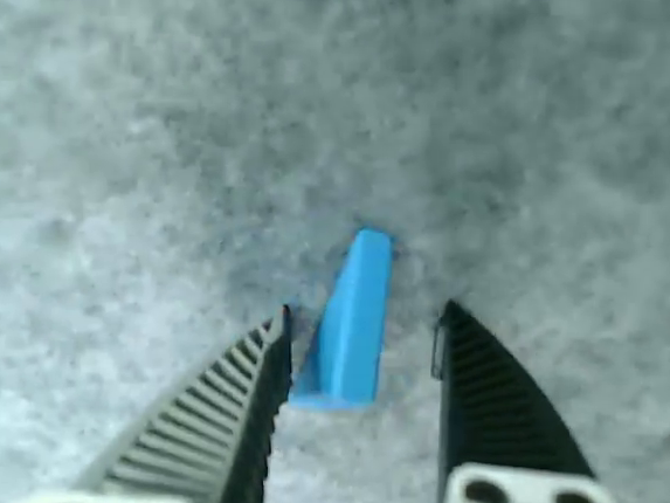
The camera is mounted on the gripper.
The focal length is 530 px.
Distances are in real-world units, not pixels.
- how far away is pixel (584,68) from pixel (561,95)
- 0.2 inches
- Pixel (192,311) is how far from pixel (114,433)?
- 1.6 inches
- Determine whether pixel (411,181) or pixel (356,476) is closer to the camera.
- pixel (411,181)
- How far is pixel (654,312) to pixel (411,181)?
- 2.5 inches
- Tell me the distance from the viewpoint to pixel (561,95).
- 3.8 inches
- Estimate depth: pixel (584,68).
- 3.7 inches
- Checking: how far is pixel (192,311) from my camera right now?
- 4.5 inches
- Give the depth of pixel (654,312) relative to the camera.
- 4.6 inches
